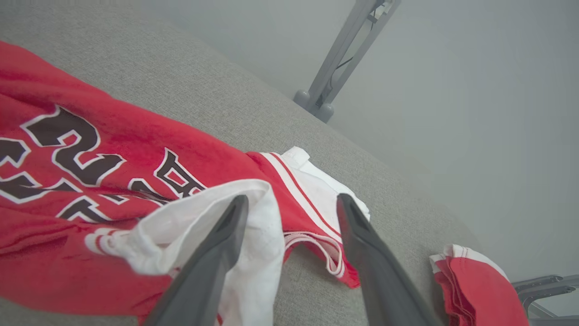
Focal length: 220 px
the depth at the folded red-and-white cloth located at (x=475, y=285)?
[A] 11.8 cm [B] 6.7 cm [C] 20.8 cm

C

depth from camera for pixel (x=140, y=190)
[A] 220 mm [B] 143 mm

B

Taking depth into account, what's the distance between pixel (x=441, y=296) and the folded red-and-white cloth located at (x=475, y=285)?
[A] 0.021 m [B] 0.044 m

B

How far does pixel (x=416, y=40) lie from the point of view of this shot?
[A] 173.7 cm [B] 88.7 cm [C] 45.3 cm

C

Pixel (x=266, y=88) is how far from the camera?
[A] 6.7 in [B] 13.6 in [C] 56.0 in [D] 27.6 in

B

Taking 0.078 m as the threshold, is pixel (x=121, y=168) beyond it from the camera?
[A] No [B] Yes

B

